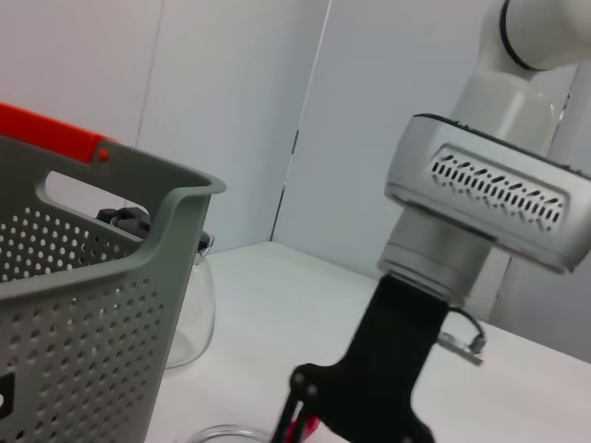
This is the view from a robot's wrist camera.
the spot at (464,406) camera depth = 58.5 centimetres
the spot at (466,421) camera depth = 55.4 centimetres
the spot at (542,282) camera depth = 88.0 centimetres
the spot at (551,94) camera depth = 84.7 centimetres
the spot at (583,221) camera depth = 28.0 centimetres
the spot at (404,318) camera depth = 32.0 centimetres
